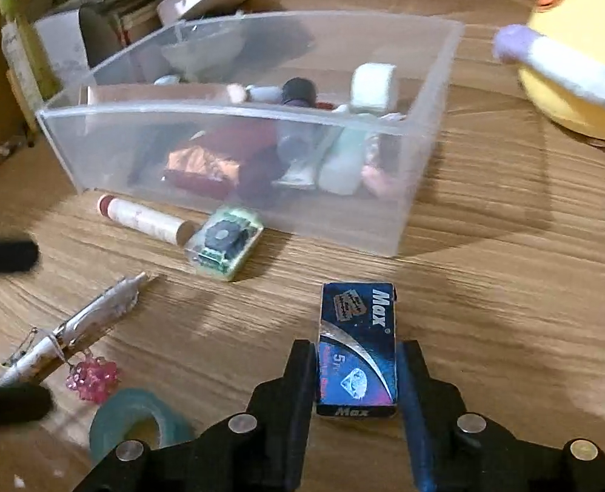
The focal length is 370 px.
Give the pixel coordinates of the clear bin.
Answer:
(423, 113)

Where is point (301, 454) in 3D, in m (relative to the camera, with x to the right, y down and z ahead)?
(-0.001, 0.048, 0.078)

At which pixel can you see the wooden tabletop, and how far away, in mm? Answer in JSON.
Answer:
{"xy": [571, 253], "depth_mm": 156}

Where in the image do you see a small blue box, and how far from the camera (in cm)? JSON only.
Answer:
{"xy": [357, 347], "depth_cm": 12.4}

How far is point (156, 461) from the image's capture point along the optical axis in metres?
0.07

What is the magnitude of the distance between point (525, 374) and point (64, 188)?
35.0cm

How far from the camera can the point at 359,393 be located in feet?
0.37

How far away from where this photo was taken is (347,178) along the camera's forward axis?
0.479 feet

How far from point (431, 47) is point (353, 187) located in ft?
0.51

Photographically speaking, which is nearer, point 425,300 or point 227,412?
point 227,412

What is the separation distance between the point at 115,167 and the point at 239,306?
13.3cm

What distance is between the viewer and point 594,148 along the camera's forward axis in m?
0.21

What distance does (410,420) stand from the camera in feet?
0.28

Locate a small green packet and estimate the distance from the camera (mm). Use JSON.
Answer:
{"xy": [226, 242], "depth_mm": 180}

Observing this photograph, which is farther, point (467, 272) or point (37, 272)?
point (37, 272)

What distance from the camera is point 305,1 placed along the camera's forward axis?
34.8 cm

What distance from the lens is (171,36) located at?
0.29m

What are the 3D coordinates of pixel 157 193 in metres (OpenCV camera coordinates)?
(-0.092, -0.033, 0.224)

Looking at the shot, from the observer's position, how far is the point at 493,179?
0.20 meters

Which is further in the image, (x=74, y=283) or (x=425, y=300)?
(x=74, y=283)

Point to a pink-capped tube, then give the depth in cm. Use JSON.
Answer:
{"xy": [144, 221], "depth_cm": 20.2}

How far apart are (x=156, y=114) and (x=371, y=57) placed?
0.550 ft
